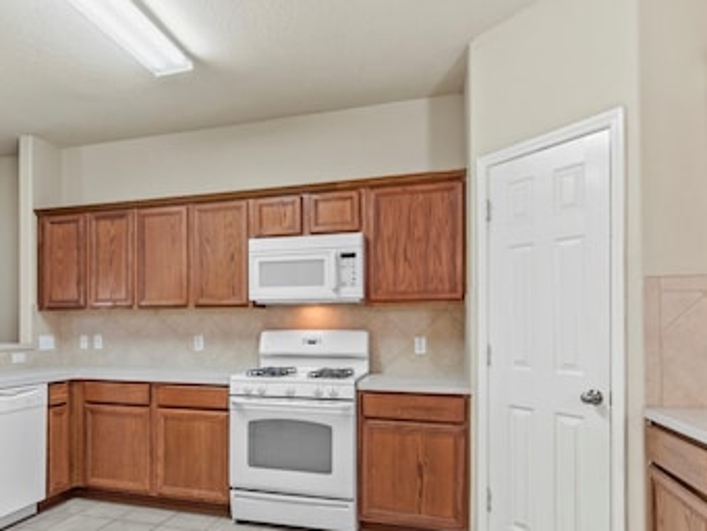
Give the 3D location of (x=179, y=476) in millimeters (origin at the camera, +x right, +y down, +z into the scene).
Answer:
(-1143, 1385, 3418)

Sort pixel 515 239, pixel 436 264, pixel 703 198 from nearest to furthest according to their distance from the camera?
pixel 703 198 < pixel 515 239 < pixel 436 264

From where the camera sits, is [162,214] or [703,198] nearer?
[703,198]

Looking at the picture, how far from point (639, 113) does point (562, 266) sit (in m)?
0.66

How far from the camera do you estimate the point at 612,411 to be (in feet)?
8.14

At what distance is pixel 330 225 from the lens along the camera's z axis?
12.2 feet

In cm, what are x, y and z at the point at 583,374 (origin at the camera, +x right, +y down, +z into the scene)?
(96, 49, 261)

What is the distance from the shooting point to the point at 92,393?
3.62m

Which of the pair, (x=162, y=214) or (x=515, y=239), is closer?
(x=515, y=239)

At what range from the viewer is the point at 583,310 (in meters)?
2.64

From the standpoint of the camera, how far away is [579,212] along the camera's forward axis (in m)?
2.70

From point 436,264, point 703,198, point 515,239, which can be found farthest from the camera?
point 436,264

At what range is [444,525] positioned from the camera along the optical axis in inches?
122

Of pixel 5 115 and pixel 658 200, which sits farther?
pixel 5 115

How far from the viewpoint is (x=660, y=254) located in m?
2.49

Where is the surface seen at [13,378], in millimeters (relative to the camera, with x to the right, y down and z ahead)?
(-2088, 688, 3079)

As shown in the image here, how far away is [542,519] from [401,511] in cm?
77

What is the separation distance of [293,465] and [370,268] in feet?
4.31

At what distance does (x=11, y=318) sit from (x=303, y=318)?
2570 millimetres

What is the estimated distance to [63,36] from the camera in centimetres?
283

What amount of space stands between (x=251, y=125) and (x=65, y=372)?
2.29 m

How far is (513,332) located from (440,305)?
0.95 metres

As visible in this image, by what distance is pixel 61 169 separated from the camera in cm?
453
